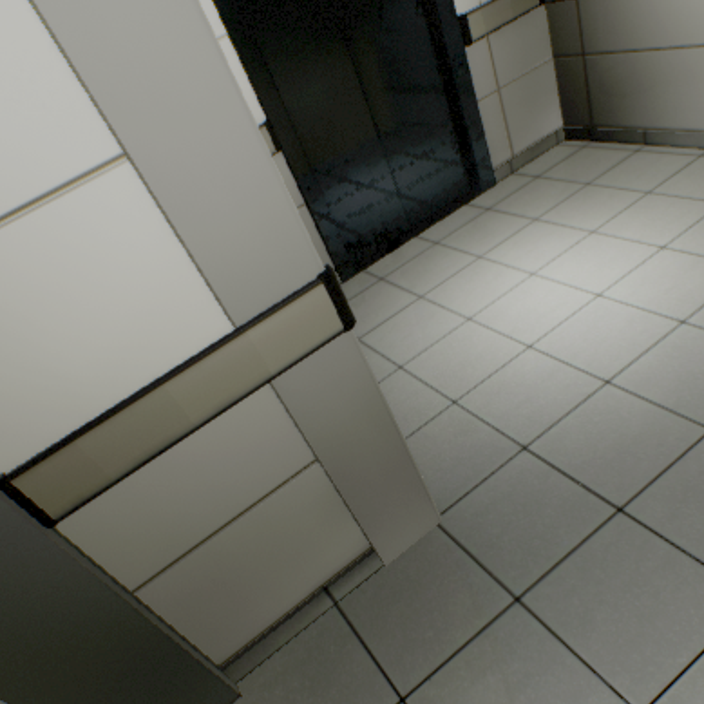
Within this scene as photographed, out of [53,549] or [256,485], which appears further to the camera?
[256,485]

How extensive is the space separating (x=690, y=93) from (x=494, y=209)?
1389mm

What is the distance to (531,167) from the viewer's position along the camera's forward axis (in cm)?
472

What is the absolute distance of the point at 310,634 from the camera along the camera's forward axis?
6.74 feet

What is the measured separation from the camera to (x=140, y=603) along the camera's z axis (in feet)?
5.62

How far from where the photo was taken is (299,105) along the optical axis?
3962 millimetres

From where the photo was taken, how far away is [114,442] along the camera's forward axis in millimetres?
1512

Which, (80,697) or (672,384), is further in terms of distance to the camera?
(672,384)

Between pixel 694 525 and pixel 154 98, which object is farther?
pixel 694 525

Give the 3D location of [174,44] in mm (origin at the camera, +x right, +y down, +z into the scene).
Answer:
(-363, -629, 1341)

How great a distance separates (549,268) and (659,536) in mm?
1954

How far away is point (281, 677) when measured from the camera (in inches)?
77.0

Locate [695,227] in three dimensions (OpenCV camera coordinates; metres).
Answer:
(1.92, -0.68, 3.19)

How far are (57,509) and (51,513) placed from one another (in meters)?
0.01

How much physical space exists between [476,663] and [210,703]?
93 centimetres

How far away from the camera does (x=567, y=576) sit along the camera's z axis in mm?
1836

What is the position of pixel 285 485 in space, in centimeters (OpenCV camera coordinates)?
(-21, 44, 186)

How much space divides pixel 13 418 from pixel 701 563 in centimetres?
199

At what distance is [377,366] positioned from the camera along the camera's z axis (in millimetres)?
3305

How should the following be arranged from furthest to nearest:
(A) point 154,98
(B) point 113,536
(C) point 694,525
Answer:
(C) point 694,525, (B) point 113,536, (A) point 154,98

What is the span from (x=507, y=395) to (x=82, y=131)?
6.52 ft

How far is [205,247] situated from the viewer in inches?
58.8

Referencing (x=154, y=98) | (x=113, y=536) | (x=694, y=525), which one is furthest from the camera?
(x=694, y=525)
